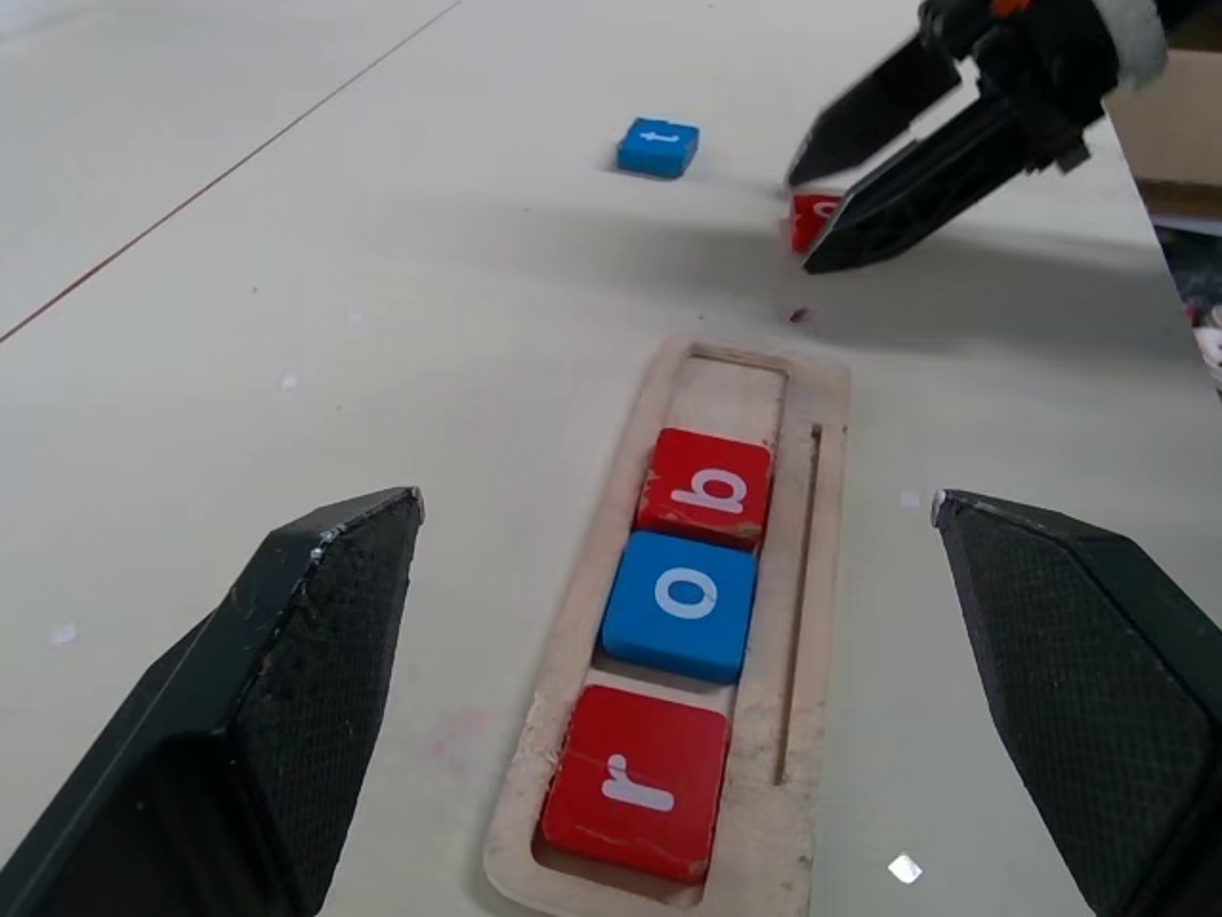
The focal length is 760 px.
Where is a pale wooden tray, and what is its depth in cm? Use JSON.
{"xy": [778, 402], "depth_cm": 22.8}
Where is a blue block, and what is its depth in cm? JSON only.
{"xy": [680, 593], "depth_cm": 17.3}
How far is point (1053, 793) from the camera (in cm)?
7.6
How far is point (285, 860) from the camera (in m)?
0.07
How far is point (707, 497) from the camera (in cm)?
19.2
